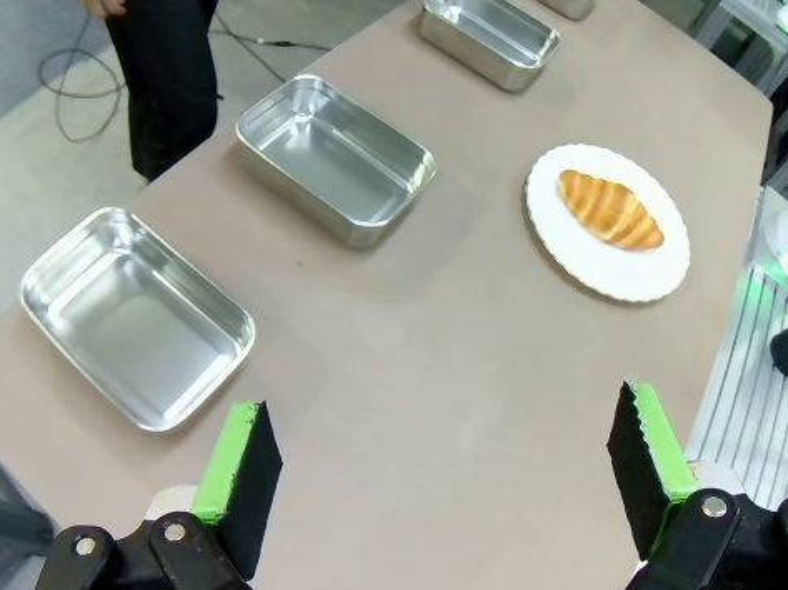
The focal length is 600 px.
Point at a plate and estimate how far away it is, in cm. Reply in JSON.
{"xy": [622, 274], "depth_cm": 65.7}
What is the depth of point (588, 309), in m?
0.633
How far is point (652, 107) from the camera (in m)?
0.882
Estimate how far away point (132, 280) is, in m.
0.508
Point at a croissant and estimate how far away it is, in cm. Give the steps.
Location: (607, 207)
Edge pixels: (564, 172), (653, 248)
Size in pixels = √((653 − 564)² + (248 − 172)²) = 117 px
True size ≈ 14.1 cm
Distance = focal length × true size ÷ size in pixels = 600 × 14.1 ÷ 117 = 72.3 cm
